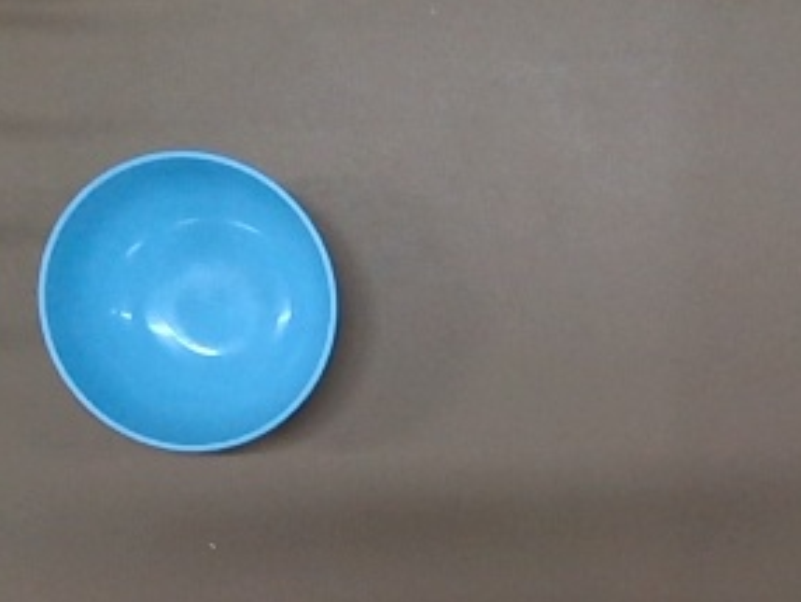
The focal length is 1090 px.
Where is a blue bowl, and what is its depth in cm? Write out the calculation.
Location: (189, 303)
Endpoints: (40, 301), (337, 301)
Apparent size = 337 - 40 = 297 px
Real size: about 13.4 cm
Depth = focal length * real size / apparent size = 1090 * 13.4 / 297 = 49.2 cm
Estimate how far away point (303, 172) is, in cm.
53.5
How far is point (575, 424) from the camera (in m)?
0.554
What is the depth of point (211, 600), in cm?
56.6
